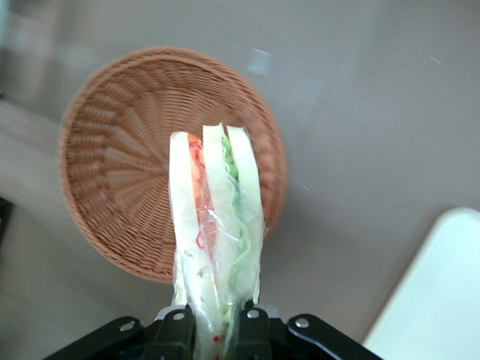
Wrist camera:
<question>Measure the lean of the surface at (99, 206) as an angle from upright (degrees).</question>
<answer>30</answer>
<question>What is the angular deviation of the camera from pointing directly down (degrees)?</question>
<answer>11</answer>
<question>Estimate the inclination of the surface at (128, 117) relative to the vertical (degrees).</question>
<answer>75</answer>
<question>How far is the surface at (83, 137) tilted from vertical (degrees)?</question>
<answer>32</answer>
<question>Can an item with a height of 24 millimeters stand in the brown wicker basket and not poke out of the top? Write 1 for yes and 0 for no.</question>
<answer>1</answer>
